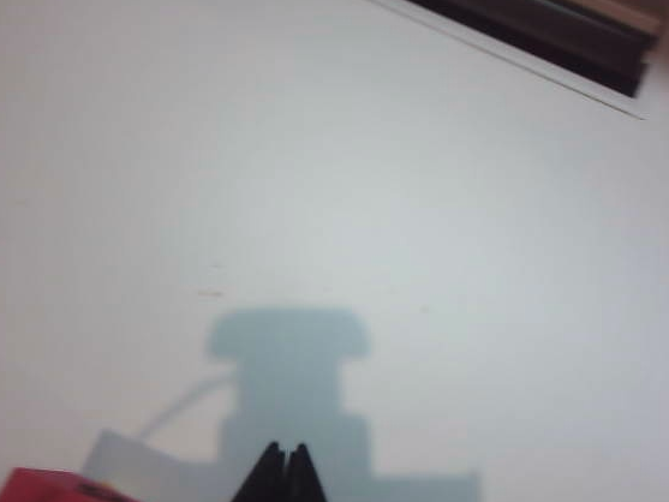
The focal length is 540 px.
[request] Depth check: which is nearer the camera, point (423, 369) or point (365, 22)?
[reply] Point (423, 369)
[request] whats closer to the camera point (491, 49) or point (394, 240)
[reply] Point (394, 240)
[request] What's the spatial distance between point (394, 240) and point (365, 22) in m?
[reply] Around 0.177 m
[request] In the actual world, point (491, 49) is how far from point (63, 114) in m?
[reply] Around 0.305 m
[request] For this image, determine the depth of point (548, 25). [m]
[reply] Around 0.412 m
